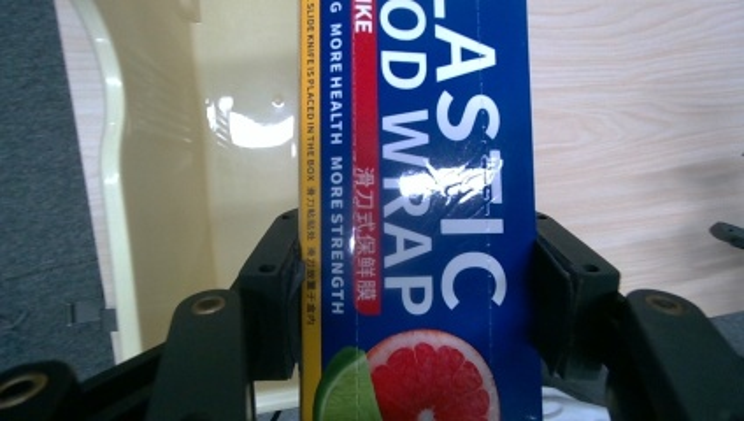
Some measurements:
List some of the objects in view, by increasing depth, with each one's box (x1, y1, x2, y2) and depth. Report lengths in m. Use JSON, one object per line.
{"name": "black plastic part", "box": [146, 289, 254, 421], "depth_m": 0.065}
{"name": "black plastic part", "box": [609, 289, 744, 421], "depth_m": 0.065}
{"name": "black plastic part", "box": [232, 209, 304, 381], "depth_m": 0.088}
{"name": "black plastic part", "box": [530, 214, 619, 379], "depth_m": 0.090}
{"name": "cream plastic bin", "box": [75, 0, 298, 358], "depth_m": 0.331}

